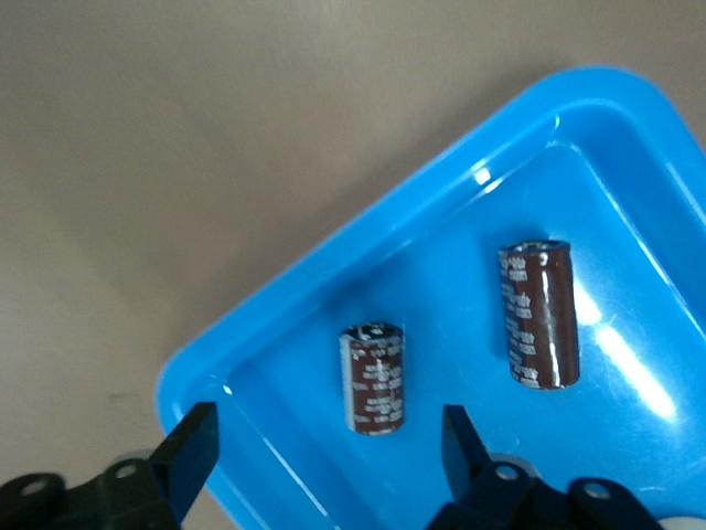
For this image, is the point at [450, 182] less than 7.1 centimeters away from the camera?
no
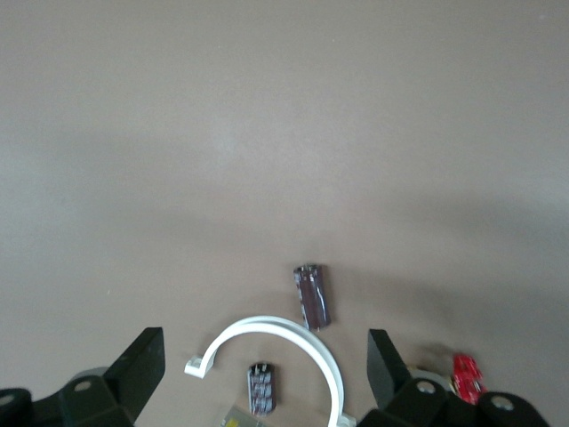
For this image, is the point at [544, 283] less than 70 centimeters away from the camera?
yes
